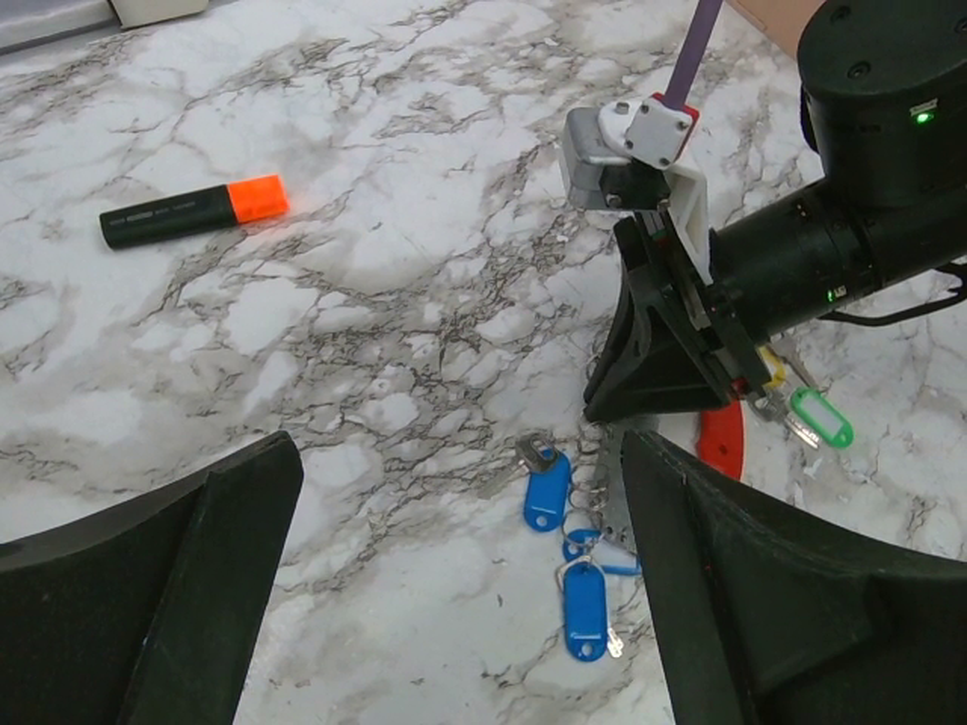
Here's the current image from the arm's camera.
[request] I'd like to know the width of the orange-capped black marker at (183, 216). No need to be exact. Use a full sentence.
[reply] The span of the orange-capped black marker at (183, 216) from edge to edge is 2 centimetres.
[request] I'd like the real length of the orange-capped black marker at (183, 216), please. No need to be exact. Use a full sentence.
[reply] The longest side of the orange-capped black marker at (183, 216) is approximately 11 centimetres.
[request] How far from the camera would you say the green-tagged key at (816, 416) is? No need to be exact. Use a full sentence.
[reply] The distance between the lens and the green-tagged key at (816, 416) is 39 centimetres.
